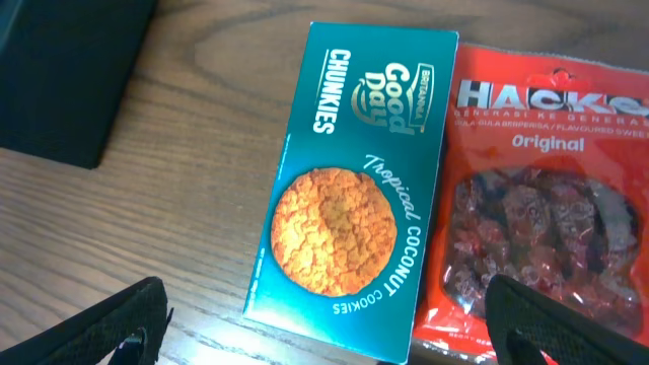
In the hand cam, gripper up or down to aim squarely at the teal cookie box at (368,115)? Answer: Up.
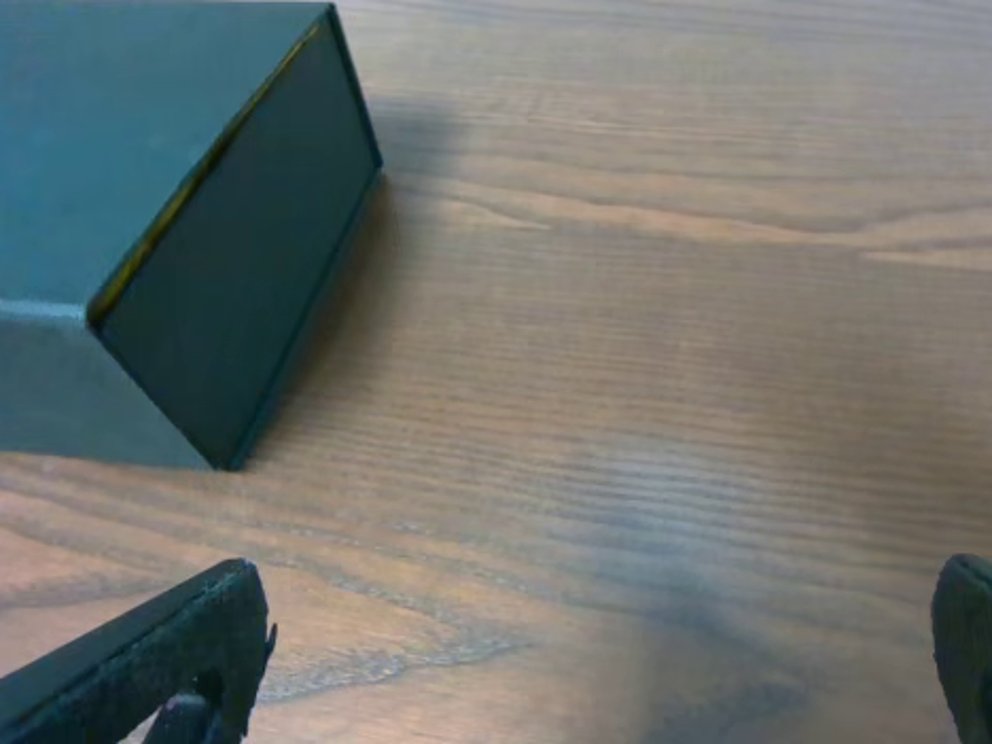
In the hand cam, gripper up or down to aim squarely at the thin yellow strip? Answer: Up.
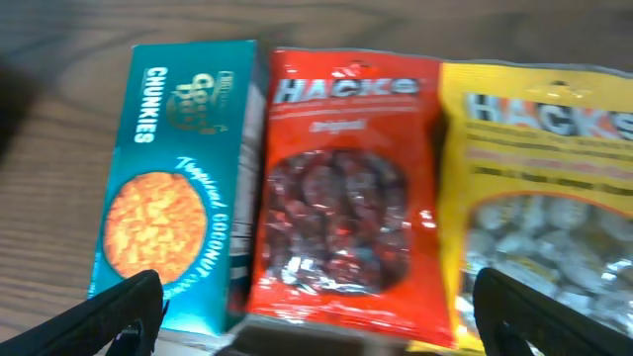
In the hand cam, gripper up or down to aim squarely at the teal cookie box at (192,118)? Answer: Up.
